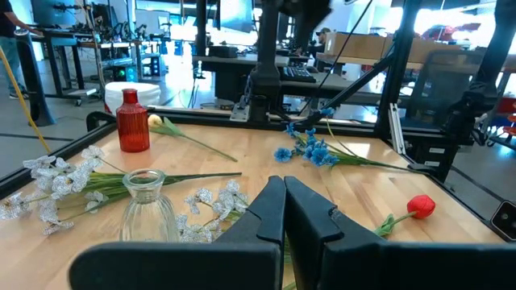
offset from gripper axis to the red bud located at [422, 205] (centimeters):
right 24, down 16
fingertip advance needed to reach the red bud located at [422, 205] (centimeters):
25
